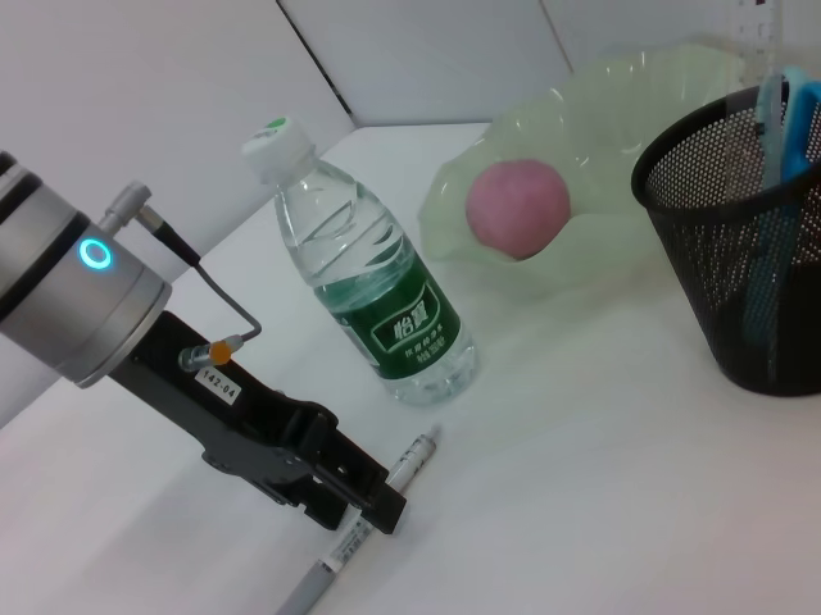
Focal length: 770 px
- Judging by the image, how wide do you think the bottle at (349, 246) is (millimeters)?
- Close to 57mm.
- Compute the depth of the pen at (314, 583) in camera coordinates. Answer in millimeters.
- Close to 381mm.
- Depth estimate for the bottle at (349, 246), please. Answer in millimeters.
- The camera is 396mm from the bottle at (349, 246).
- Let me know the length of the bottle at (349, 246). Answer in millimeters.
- About 180mm, I think.
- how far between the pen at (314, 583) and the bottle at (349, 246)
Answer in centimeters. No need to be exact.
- I get 17cm.
